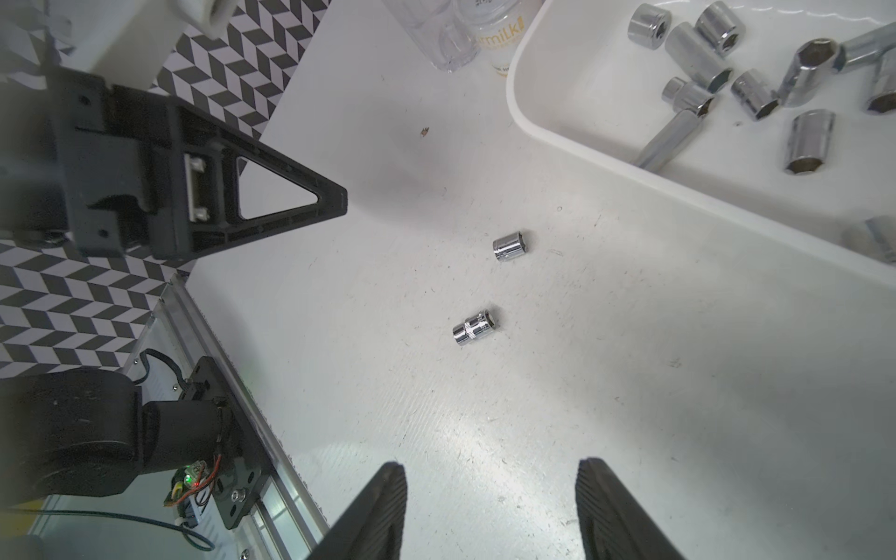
Prompt: How far should I advance the hand so its fingertips are level with the chrome socket seen at (813, 125)?
Response: 12.7 centimetres.

Prompt: Is the target, the chrome socket seen at (813, 125), left or right of where the fingers are?
Response: Right.

